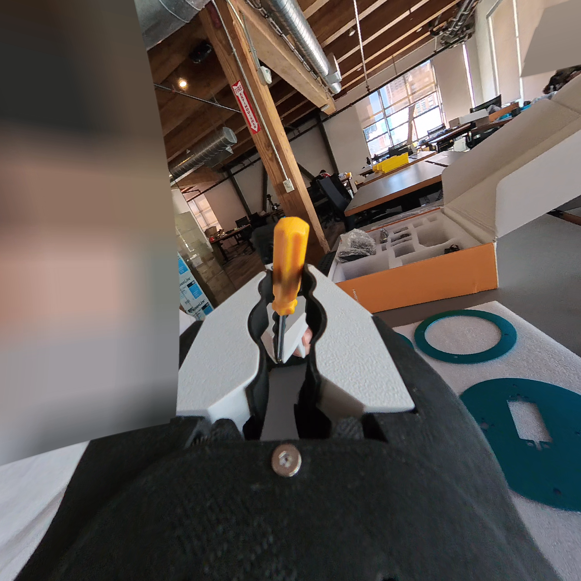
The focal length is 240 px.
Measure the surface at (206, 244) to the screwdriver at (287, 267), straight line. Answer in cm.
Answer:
362.1 cm
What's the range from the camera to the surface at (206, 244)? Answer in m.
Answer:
3.486 m
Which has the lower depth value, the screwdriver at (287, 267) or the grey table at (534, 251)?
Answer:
the screwdriver
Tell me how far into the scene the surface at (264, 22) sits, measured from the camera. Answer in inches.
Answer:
122.4 in
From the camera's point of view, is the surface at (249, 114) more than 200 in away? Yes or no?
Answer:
no
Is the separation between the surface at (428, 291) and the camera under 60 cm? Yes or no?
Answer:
yes
